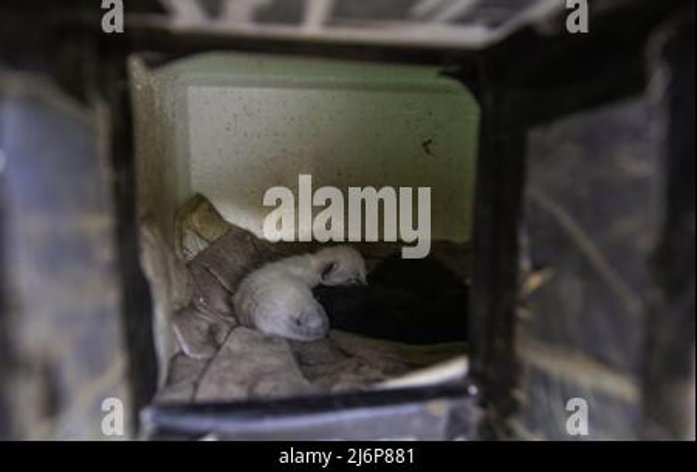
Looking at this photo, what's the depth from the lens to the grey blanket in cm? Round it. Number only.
64

